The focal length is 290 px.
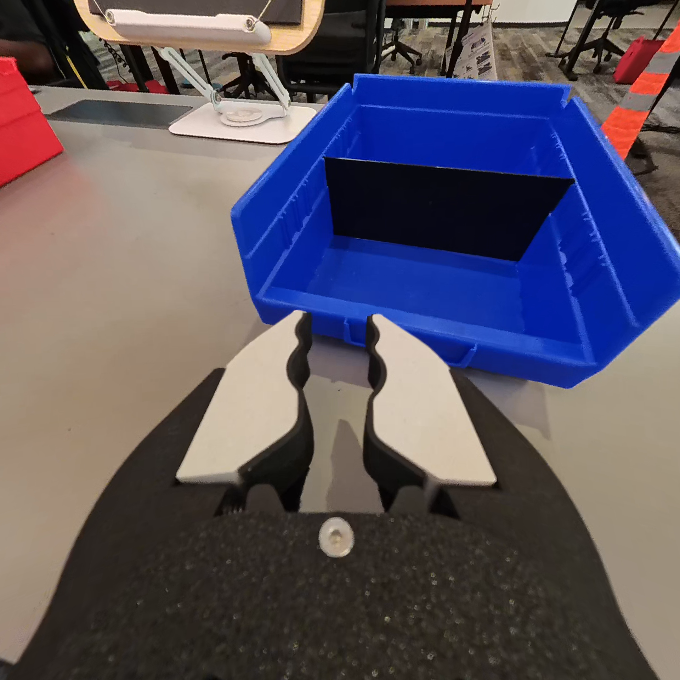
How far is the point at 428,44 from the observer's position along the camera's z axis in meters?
3.796

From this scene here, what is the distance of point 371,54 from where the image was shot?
1.395 metres

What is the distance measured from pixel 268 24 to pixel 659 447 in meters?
0.548

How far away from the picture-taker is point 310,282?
0.262m

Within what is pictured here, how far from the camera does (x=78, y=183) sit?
1.265 ft

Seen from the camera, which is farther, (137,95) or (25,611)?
(137,95)

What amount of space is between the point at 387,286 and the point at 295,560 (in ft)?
0.769

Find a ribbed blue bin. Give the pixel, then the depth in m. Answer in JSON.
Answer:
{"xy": [625, 257], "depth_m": 0.149}

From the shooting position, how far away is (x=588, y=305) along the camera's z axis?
6.56 inches

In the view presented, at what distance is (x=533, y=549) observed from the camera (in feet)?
0.169

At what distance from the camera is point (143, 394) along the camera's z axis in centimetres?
20.2

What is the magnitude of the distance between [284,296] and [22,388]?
20.3 cm

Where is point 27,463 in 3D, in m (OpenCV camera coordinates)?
(-0.192, 0.076, 0.175)

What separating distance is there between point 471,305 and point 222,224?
0.279 m

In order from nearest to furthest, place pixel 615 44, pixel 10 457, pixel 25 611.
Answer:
pixel 25 611 → pixel 10 457 → pixel 615 44

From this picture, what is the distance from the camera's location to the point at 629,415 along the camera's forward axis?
18.8cm

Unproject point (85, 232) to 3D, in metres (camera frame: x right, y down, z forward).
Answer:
(-0.283, -0.120, 0.318)

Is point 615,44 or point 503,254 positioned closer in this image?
point 503,254
